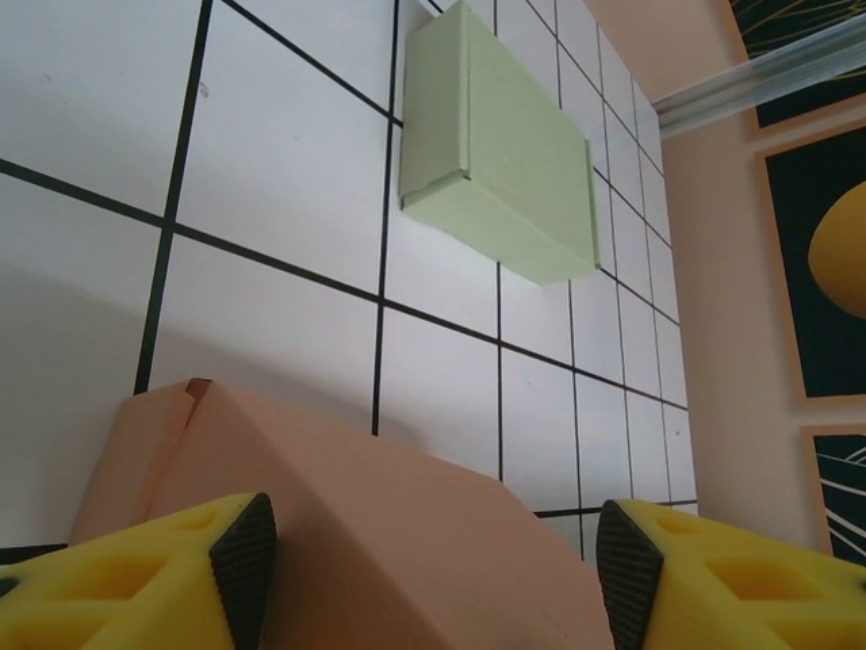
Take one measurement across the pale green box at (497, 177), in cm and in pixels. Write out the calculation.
Real span ~ 16.3 cm
Opposite edges: (406, 73), (582, 273)
Apparent span = sqrt((582 - 406)**2 + (273 - 73)**2) = 266 px
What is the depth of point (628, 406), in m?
0.469
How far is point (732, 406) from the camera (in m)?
0.630
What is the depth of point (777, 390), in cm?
60.7
